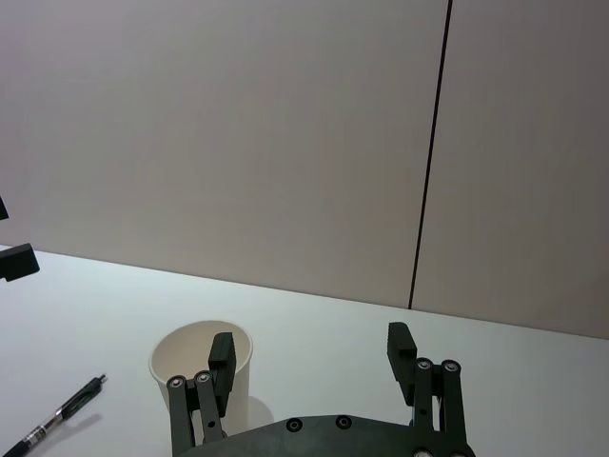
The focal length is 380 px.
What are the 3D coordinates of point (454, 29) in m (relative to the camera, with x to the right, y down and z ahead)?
(0.172, -0.226, 0.421)

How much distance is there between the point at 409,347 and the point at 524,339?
460 mm

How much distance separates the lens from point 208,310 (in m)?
0.59

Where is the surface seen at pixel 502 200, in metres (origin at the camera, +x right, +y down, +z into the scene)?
(0.261, -0.037, 0.483)

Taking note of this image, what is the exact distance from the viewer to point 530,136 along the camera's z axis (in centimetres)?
44.4

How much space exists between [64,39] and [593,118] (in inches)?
27.93

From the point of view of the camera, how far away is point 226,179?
0.59 m

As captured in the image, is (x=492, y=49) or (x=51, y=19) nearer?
(x=492, y=49)

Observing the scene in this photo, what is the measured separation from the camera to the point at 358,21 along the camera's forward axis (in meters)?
0.45

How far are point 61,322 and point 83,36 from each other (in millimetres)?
424

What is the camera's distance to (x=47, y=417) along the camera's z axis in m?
0.42

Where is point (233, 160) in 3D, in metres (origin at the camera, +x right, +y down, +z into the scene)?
(-0.104, -0.104, 0.571)

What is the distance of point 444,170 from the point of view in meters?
0.49

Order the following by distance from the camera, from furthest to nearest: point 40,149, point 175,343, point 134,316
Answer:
point 40,149 → point 134,316 → point 175,343

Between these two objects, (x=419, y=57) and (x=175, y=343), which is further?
(x=419, y=57)

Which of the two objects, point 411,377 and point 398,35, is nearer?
point 411,377

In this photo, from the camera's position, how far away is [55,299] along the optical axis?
2.001ft

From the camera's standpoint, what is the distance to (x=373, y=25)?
44.2 centimetres

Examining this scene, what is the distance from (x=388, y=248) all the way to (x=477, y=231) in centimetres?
12.3

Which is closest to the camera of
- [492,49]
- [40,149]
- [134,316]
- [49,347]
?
[492,49]

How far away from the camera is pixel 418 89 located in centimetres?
45.7

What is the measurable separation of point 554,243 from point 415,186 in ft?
0.64

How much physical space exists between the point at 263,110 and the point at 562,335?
0.52m
